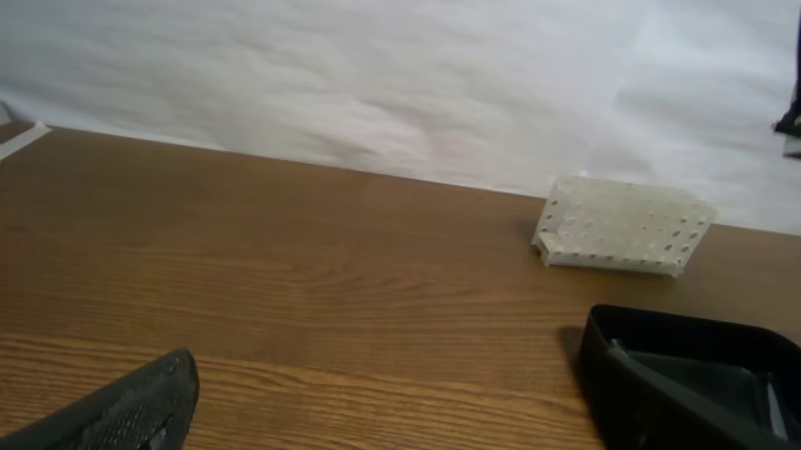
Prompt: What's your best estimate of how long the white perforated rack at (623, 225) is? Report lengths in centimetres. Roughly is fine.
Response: 19

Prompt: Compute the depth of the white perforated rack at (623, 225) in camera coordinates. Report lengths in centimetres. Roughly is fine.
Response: 46

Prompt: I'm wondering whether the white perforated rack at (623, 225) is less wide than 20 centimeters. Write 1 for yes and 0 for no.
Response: 1

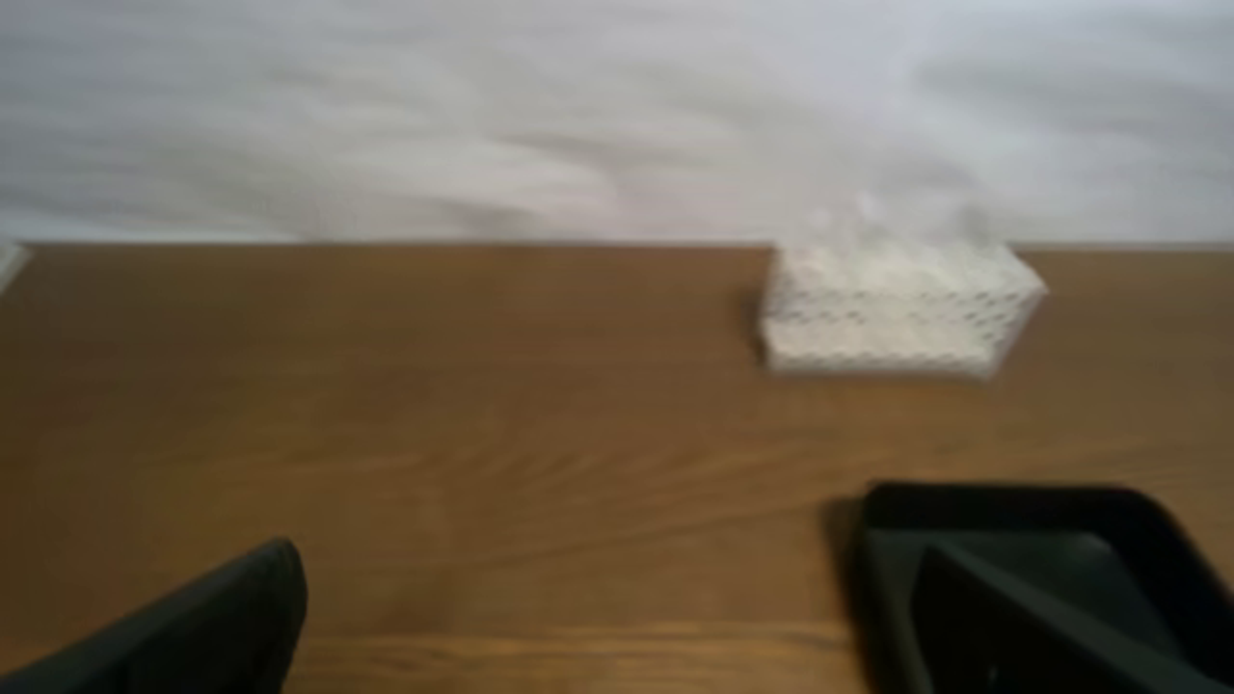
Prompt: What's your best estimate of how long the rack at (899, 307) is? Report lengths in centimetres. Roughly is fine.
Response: 20

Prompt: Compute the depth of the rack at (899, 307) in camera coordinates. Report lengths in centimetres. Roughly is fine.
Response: 45

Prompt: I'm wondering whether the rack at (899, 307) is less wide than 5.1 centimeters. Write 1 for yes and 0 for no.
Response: 0

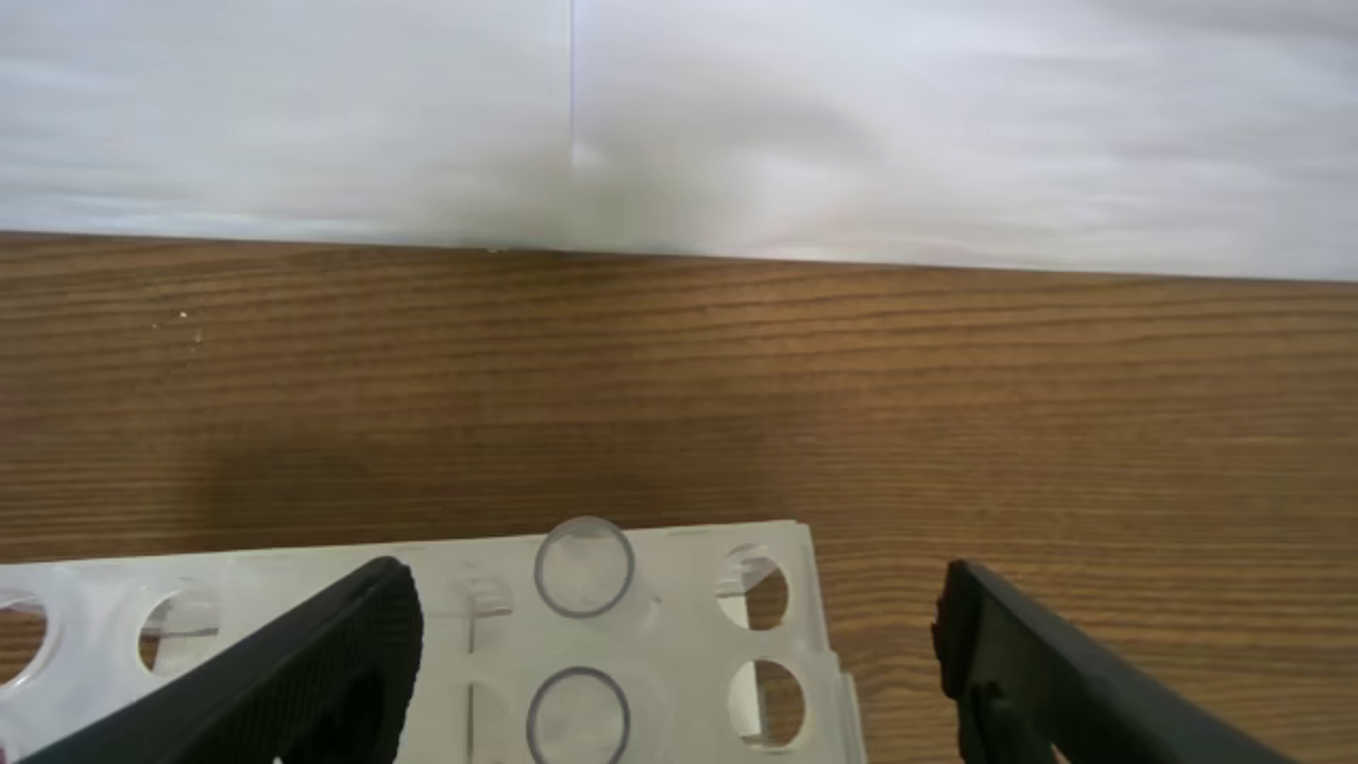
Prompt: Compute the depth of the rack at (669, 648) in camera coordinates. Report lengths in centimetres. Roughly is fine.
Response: 15

